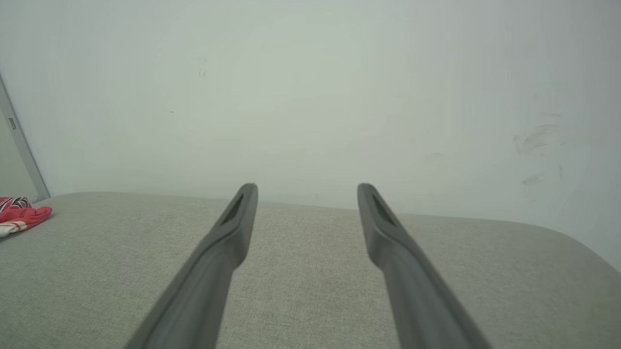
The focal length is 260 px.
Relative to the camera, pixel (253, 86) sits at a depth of 57.4 cm.
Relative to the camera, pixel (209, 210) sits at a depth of 46.4 cm.
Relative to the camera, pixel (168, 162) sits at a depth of 68.7 cm.
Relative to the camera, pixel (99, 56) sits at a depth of 61.8 cm.
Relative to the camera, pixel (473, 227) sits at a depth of 40.8 cm.
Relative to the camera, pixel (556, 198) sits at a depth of 54.0 cm.
